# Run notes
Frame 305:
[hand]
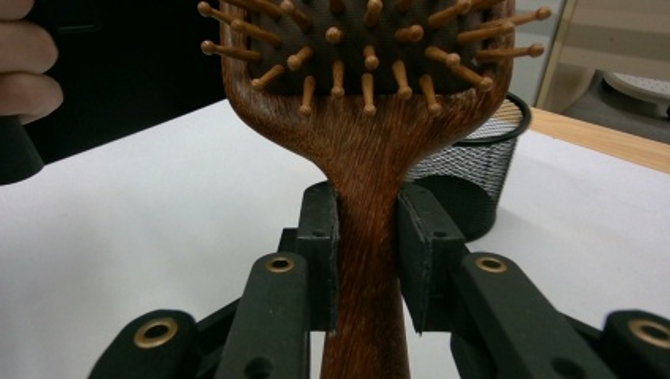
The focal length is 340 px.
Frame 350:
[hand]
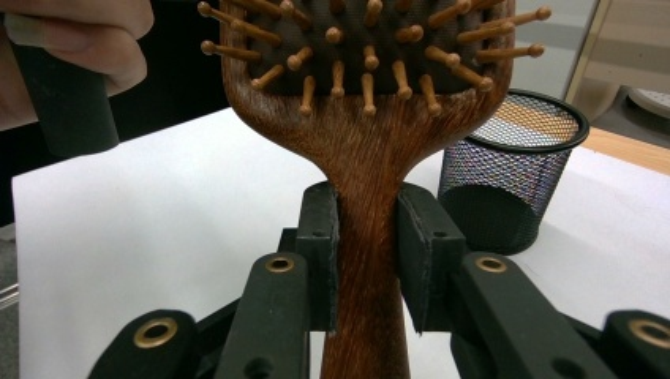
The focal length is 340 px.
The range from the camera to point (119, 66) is 12.9 centimeters.
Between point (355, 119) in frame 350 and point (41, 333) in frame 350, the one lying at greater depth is point (41, 333) in frame 350.
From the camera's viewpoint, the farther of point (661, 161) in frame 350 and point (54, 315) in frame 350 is point (661, 161) in frame 350.
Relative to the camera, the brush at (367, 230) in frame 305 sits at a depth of 8.2 centimeters.
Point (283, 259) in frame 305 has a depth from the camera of 6.4 centimeters.
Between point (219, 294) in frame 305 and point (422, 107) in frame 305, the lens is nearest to point (422, 107) in frame 305.
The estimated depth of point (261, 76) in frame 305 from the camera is 8.2 centimeters.
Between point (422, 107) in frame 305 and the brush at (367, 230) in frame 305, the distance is 3.2 centimeters.
